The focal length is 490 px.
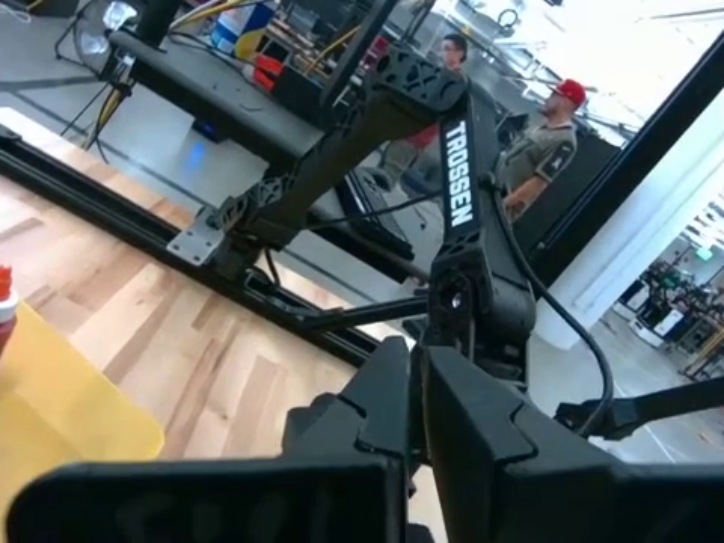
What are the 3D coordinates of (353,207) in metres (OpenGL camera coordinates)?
(-0.017, 0.137, -1.051)

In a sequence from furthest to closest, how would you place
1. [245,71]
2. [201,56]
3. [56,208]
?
[245,71]
[201,56]
[56,208]

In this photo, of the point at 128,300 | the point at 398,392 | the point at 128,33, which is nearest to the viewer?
the point at 398,392

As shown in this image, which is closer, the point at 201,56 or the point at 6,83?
the point at 201,56

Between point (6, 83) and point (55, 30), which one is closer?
point (6, 83)

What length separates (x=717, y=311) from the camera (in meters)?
4.731

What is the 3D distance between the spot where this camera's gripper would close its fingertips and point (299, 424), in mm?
274

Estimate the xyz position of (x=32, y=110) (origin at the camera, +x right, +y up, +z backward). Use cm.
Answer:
(-165.9, 80.8, -249.6)

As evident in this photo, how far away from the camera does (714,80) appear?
1.806 ft

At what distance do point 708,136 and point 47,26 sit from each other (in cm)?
486.9

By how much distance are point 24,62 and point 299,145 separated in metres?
2.834

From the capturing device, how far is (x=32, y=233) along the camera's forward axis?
0.556 meters

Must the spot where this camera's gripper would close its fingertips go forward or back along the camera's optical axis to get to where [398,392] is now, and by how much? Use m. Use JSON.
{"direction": "back", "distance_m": 0.032}

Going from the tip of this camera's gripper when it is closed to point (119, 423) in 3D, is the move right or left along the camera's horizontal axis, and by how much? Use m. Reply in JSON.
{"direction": "left", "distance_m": 0.196}

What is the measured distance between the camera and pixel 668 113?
568 millimetres

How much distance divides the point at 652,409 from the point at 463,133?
589mm

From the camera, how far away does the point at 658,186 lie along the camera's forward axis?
3684 millimetres

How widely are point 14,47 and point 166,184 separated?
1288 mm

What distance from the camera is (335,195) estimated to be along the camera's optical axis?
112.8 cm

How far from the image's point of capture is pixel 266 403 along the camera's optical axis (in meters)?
0.549

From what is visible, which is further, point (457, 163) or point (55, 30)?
point (55, 30)

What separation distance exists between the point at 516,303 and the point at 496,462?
29.4cm

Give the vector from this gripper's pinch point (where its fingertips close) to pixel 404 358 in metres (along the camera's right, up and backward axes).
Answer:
(-0.005, 0.004, 0.016)

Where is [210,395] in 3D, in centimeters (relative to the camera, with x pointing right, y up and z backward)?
(-15.7, -12.9, -51.0)

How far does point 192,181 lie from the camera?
3.008 metres

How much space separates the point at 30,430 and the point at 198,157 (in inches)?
126.28

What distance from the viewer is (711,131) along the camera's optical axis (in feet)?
11.529
